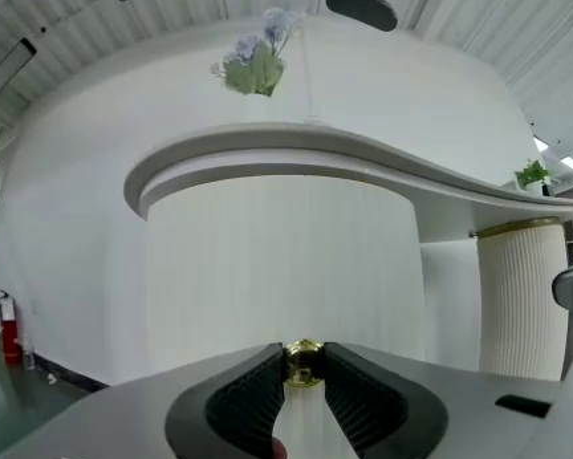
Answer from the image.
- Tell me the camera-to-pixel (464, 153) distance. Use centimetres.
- Maybe 82.7 centimeters.
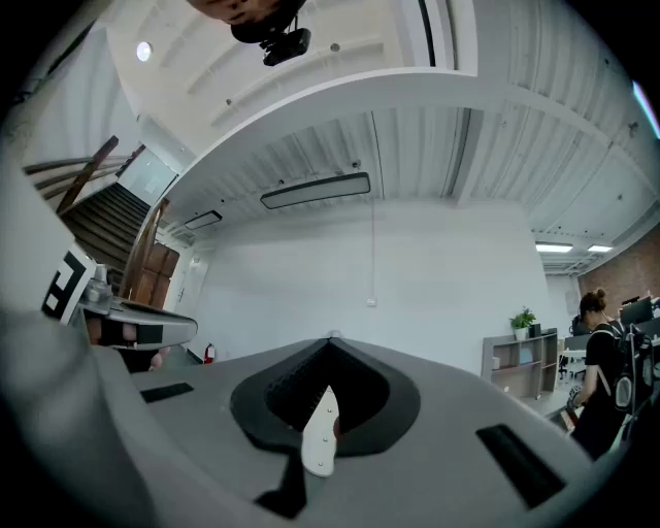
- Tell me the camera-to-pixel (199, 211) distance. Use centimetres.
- Maybe 241.6 centimeters.
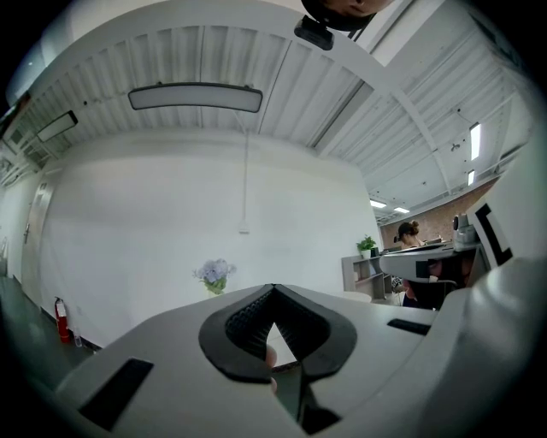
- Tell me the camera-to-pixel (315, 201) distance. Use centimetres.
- Maybe 142.2 centimeters.
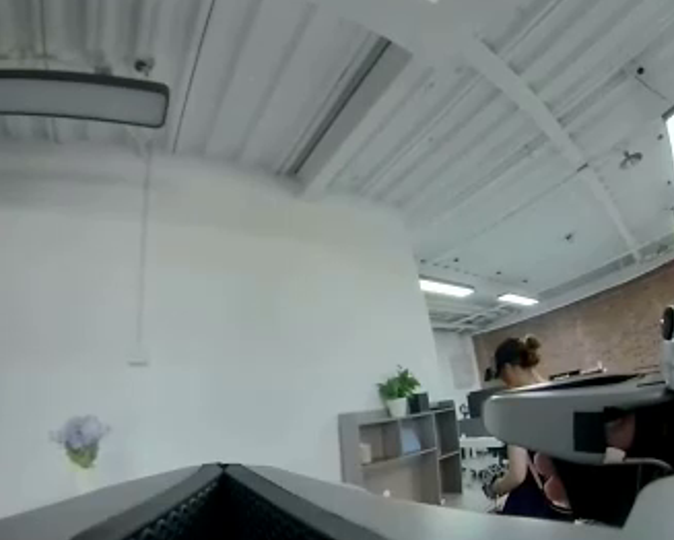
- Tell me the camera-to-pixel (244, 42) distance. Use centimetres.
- Maybe 126.5 centimeters.
